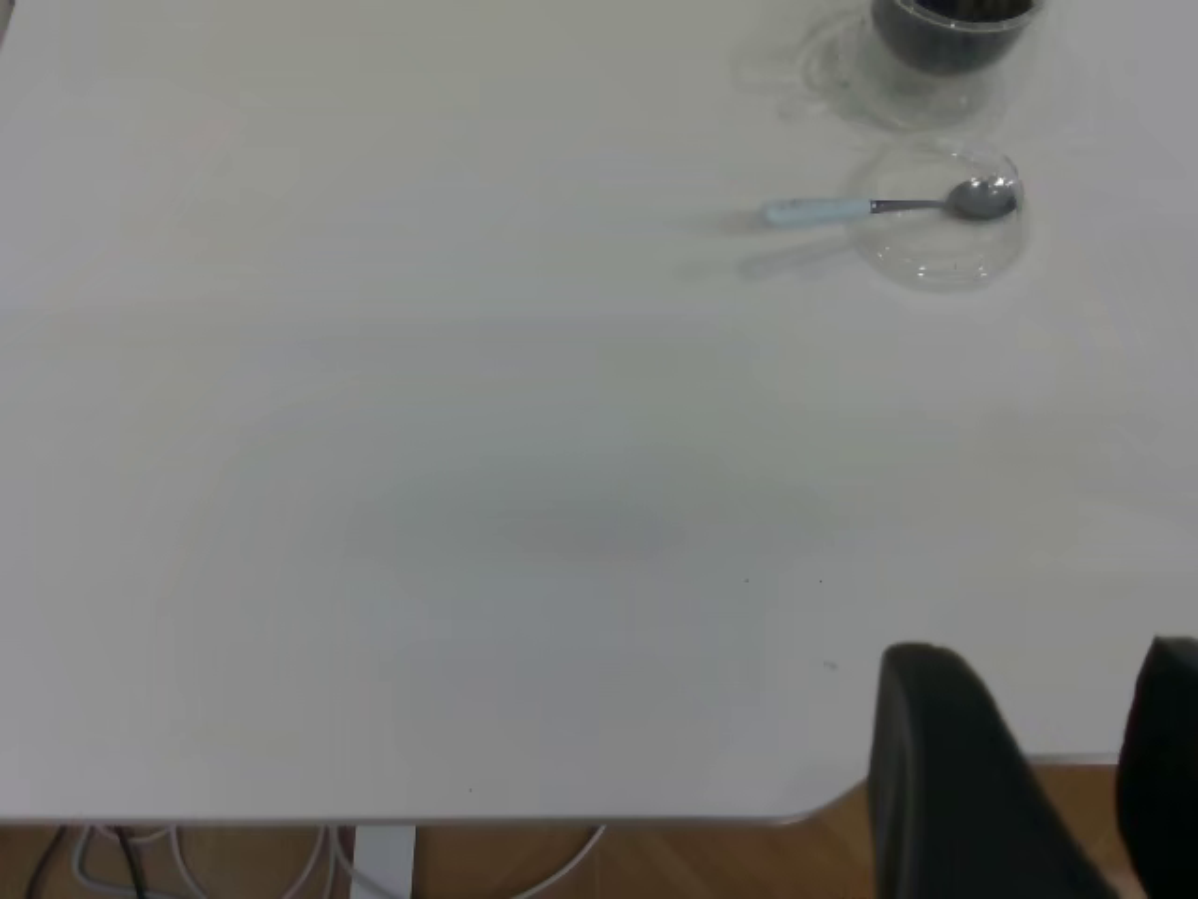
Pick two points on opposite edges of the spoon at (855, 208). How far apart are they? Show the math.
Physical span ≈ 12.5 cm
Edges: (762, 215), (1016, 197)
Span in pixels = √((1016 − 762)² + (215 − 197)²) = 255 px
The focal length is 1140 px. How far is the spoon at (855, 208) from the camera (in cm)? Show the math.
Distance from the camera = focal length × physical span ÷ span in pixels = 1140 × 12.5 ÷ 255 = 55.9 cm
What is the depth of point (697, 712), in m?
0.462
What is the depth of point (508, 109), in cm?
58.9
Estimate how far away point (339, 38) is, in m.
0.607
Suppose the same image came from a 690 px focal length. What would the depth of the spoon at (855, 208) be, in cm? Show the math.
Distance from the camera = focal length × physical span ÷ span in pixels = 690 × 12.5 ÷ 255 = 33.8 cm
